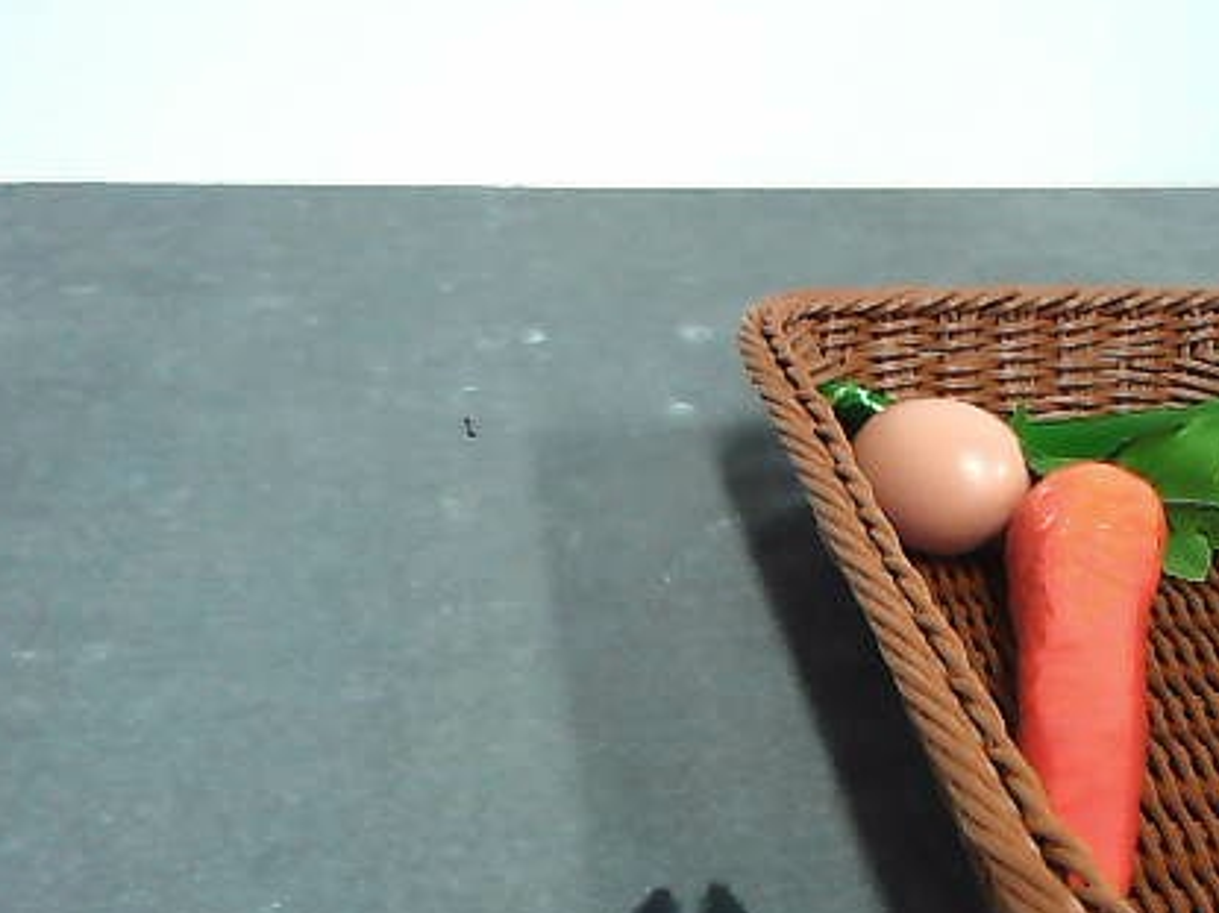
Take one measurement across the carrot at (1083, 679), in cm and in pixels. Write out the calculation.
Actual size ~ 3.0 cm
Opposite edges: (1017, 679), (1144, 679)
Apparent size = 1144 - 1017 = 127 px
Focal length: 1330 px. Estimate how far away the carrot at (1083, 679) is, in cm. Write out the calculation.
Distance from the camera = focal length * actual size / apparent size = 1330 * 3.0 / 127 = 31.4 cm
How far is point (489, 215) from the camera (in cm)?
65.8
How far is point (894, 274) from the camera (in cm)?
62.0
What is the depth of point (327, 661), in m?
0.346
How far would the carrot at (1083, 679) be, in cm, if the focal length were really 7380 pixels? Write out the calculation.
Distance from the camera = focal length * actual size / apparent size = 7380 * 3.0 / 127 = 174.3 cm
